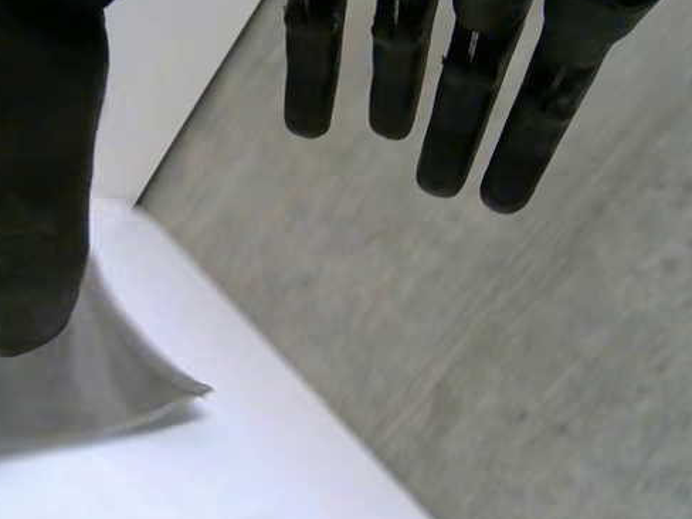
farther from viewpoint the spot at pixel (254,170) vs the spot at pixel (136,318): the spot at pixel (254,170)
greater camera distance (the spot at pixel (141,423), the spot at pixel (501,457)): the spot at pixel (501,457)
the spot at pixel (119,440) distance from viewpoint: 15.2 in
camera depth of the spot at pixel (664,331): 21.3 in
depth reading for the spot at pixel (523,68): 25.9 in
